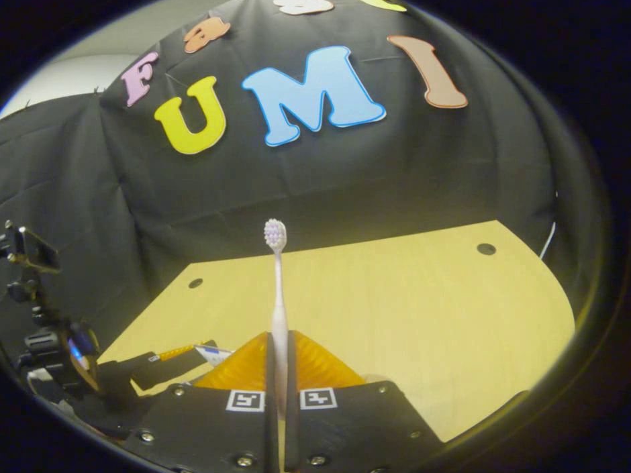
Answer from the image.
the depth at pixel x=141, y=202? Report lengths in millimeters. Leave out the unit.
797
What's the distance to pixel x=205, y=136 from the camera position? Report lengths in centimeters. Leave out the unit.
61.6
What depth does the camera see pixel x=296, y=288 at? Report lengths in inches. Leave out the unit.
20.8
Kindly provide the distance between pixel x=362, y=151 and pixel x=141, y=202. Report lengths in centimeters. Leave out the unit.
102.0
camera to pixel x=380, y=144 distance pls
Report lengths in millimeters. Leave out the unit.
510
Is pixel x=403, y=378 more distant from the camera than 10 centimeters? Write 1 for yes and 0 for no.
1
